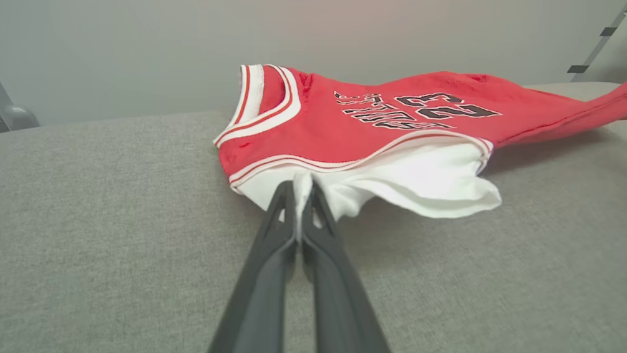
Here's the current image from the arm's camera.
Q: Along the viewing direction, how far away is the point at [28, 284]?
A: 6 inches, roughly.
Q: Figure out whether the point at [83, 154] or the point at [413, 322] is nearer the camera.
A: The point at [413, 322], it seems.
Q: Compared with the point at [458, 159], is the point at [568, 23] closer to the camera?
A: no
